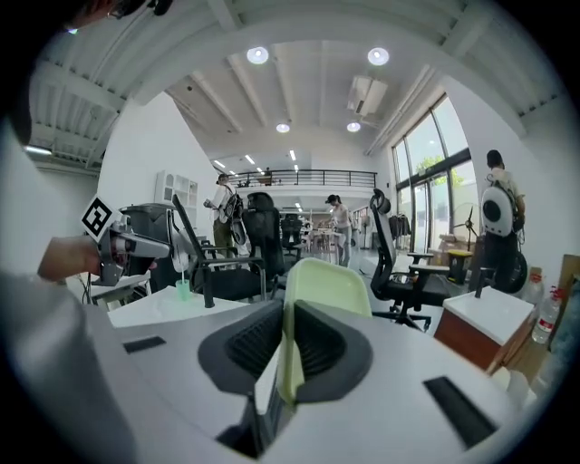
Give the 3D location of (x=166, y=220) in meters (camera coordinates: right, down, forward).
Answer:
(-1.397, -0.128, 1.204)

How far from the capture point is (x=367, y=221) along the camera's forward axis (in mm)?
5681

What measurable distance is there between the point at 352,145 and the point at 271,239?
23.034 feet

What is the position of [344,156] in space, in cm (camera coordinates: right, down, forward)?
(259.3, -369.2, 588.8)

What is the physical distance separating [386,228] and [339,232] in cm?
162.5

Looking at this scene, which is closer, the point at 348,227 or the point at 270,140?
the point at 348,227

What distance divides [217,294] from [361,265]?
314.0cm

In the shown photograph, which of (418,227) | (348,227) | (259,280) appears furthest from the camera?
(418,227)

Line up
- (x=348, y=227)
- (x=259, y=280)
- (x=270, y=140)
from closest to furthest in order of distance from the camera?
1. (x=259, y=280)
2. (x=348, y=227)
3. (x=270, y=140)

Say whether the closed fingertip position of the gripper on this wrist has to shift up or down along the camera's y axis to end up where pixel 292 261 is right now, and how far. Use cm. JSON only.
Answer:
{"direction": "down", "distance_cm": 26.0}

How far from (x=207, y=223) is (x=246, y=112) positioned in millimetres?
5285

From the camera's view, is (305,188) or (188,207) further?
(305,188)

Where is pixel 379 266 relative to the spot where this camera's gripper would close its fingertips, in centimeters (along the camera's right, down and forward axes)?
(69.6, 22.0, 84.0)

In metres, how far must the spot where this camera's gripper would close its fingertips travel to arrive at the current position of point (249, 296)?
0.797

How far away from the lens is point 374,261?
129.19 inches

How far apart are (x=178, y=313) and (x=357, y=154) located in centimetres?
777.3

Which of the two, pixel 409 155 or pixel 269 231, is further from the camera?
pixel 409 155

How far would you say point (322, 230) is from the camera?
7.845ft

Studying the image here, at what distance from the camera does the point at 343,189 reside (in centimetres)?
593.6

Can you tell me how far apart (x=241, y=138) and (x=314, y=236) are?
656.1cm

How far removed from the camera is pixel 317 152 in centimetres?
598.9

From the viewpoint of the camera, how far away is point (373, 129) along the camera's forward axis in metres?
4.791

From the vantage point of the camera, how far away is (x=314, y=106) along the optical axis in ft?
14.591

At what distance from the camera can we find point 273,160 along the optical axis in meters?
6.179

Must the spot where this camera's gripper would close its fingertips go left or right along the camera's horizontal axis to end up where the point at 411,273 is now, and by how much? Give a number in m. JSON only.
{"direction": "right", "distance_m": 1.099}

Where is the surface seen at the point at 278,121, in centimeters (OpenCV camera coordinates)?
(-63.1, -542.8, 562.0)

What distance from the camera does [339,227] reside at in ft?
8.134
